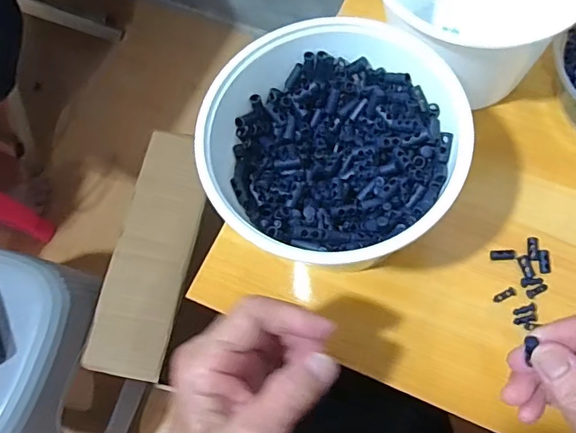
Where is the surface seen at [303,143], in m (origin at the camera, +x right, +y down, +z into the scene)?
(0.014, -0.053, 0.371)

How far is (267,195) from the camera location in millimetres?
342

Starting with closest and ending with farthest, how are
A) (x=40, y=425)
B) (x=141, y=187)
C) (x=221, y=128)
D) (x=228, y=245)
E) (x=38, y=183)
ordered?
(x=221, y=128)
(x=228, y=245)
(x=40, y=425)
(x=141, y=187)
(x=38, y=183)

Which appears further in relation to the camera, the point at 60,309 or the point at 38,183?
the point at 38,183

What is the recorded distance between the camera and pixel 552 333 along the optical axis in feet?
0.857

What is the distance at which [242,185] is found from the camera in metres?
0.343

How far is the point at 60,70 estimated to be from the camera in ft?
3.725

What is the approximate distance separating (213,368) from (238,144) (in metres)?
0.158

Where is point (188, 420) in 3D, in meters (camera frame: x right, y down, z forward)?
(-0.050, 0.108, 0.268)

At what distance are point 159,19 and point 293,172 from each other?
0.939 meters

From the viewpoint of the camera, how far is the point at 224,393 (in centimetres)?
27.3

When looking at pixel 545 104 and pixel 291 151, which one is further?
pixel 545 104

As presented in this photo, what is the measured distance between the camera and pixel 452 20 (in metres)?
0.450

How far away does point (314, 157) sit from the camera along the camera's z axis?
370mm

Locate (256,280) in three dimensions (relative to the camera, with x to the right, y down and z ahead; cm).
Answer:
(-2.2, 5.2, 40.6)

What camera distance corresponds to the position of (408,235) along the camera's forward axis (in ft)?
0.919

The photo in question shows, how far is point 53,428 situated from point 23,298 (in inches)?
6.68

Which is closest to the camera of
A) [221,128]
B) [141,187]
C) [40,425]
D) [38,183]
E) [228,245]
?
[221,128]

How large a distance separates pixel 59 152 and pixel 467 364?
99.6cm

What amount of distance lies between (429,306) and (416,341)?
2.9 centimetres

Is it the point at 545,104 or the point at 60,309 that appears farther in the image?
the point at 60,309

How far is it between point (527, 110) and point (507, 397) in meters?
0.261

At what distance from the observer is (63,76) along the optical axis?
1.138 m
